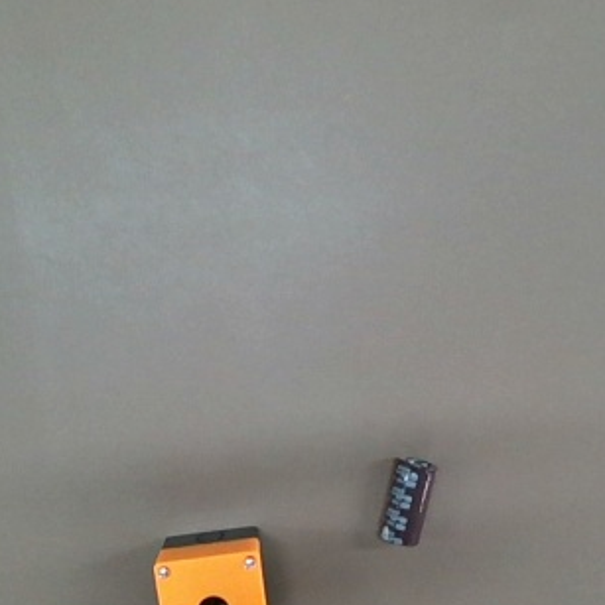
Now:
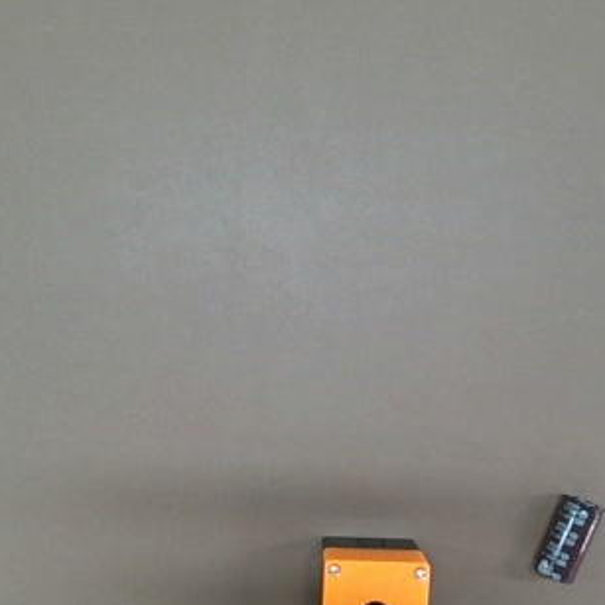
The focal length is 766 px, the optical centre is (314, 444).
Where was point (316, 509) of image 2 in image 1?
[153, 512]
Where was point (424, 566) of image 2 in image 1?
[254, 554]
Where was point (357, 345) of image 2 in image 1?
[162, 343]
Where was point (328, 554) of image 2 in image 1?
[161, 557]
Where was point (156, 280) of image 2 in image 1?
out of view
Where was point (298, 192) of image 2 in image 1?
[72, 198]
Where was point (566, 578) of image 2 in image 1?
[408, 542]
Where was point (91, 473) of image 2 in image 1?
out of view
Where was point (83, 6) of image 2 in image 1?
out of view
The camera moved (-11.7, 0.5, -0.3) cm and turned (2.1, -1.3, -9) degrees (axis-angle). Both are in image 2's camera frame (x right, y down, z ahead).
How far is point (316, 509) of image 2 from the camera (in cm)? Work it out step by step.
Match in image 1: (153, 512)
Lens distortion: small
Corrected for the turn = (153, 512) rotated by (-2.1, 1.3, 9) degrees = (160, 515)
Parallax in x = 160 - 316 = -156 px
Pixels from centre = 160 - 314 = -154 px
Depth = (focal length × move right - pixels from centre × move ahead) / parallax = (766 × (-11.7) - (-154) × (-0.3)) / (-156) = (-8962.2 - 46.2) / (-156) = -9008.4 / (-156) = 57.7 cm
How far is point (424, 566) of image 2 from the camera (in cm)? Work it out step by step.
Match in image 1: (254, 554)
Lens distortion: small
Corrected for the turn = (254, 554) rotated by (-2.1, 1.3, 9) degrees = (252, 573)
Parallax in x = 252 - 424 = -172 px
Pixels from centre = 252 - 314 = -62 px
Depth = (focal length × move right - pixels from centre × move ahead) / parallax = (766 × (-11.7) - (-62) × (-0.3)) / (-172) = (-8962.2 - 18.6) / (-172) = -8980.8 / (-172) = 52.2 cm
